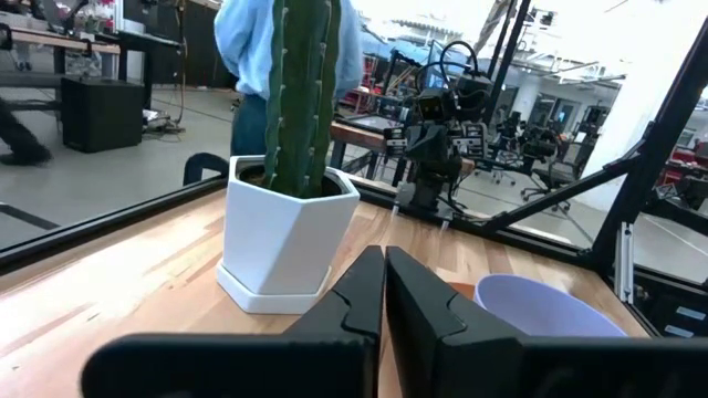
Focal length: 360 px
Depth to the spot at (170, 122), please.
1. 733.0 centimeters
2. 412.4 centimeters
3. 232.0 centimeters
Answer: 2. 412.4 centimeters
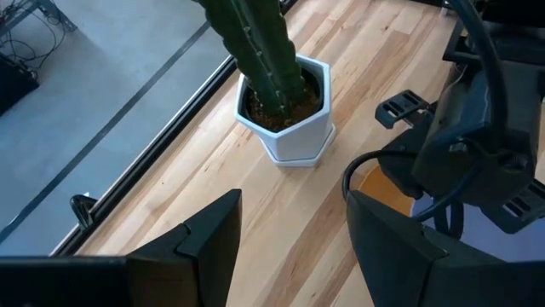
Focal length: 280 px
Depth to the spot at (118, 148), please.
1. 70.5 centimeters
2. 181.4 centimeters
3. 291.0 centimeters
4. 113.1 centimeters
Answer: 2. 181.4 centimeters
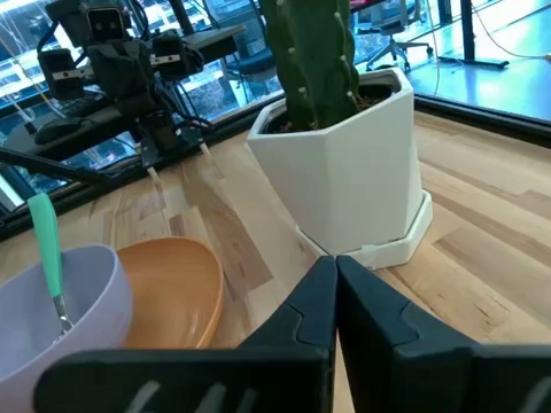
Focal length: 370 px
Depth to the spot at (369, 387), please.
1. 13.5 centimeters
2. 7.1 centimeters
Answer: 2. 7.1 centimeters
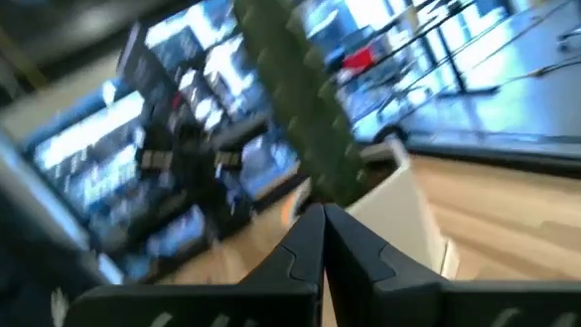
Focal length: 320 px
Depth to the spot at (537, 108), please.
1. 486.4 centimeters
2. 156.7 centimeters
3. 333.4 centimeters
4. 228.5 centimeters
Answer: 4. 228.5 centimeters
